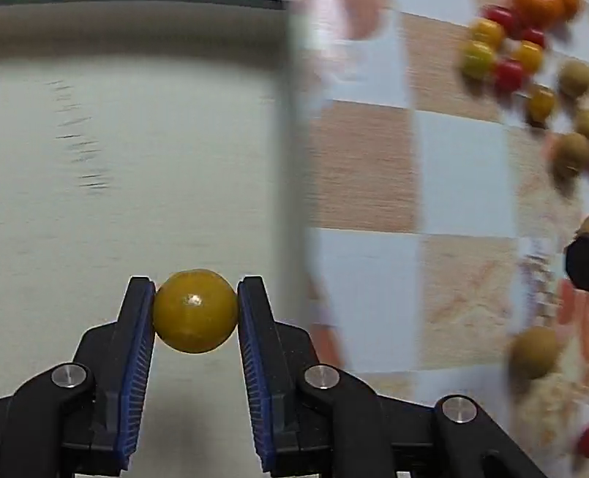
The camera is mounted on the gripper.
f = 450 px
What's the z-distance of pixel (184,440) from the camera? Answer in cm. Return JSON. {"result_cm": 17.6}
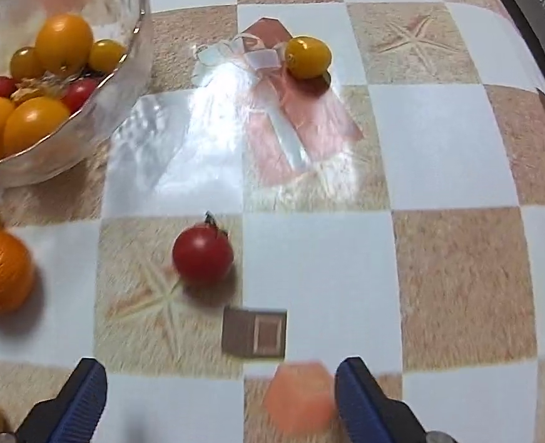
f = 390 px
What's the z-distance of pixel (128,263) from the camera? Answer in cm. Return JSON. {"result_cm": 15.2}
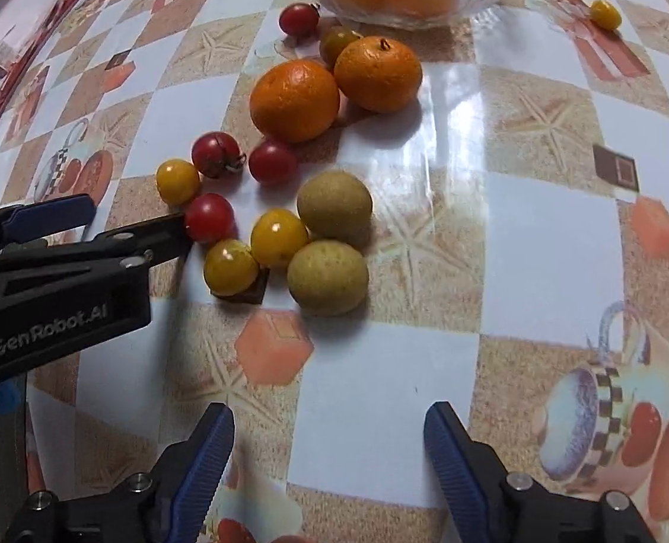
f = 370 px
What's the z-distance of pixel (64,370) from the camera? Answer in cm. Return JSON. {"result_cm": 15.9}
